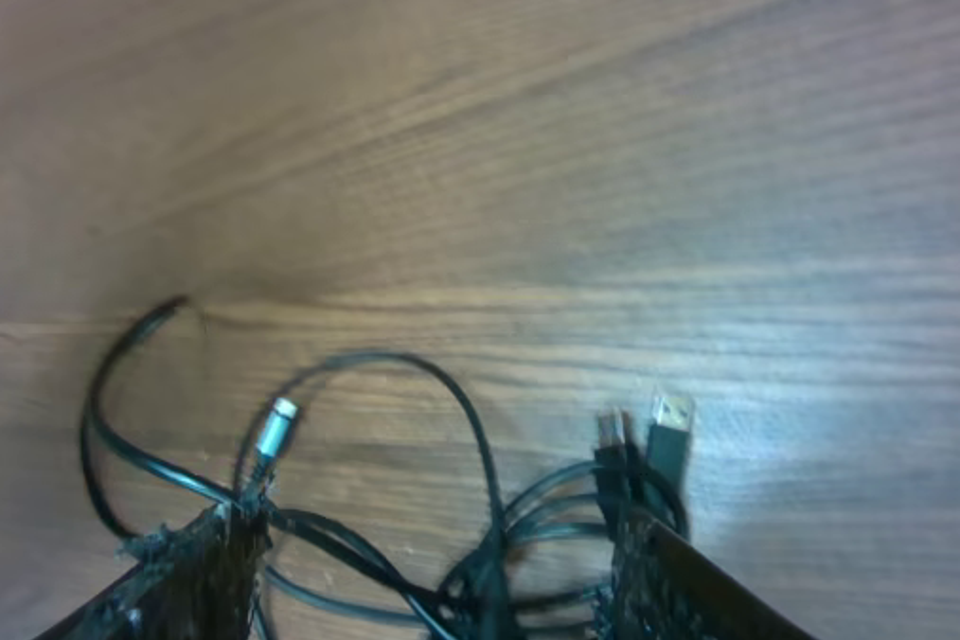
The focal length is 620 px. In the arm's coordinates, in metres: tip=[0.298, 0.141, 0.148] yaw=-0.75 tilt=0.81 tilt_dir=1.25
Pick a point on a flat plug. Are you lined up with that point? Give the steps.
Flat plug: pixel (671, 428)
Where the gripper would land, going straight down: (607, 513)
Offset right in the image ≈ 0.026 m
Offset up in the image ≈ 0.031 m
Image right, in the arm's axes = (cos(yaw), sin(yaw)) = (cos(-0.75), sin(-0.75)) = (0.732, -0.682)
Image up, in the arm's axes = (-sin(yaw), cos(yaw)) = (0.682, 0.732)
Move = offset right × image right + offset up × image up = 0.026 × (0.732, -0.682) + 0.031 × (0.682, 0.732) = (0.040, 0.005) m
Goal = tip + move = (0.298, 0.141) + (0.040, 0.005) = (0.338, 0.146) m
Distance to move = √(0.040² + 0.005²) = 0.040 m
Lined up (within 0.02 m)? 0.040 ≥ 0.02, so no
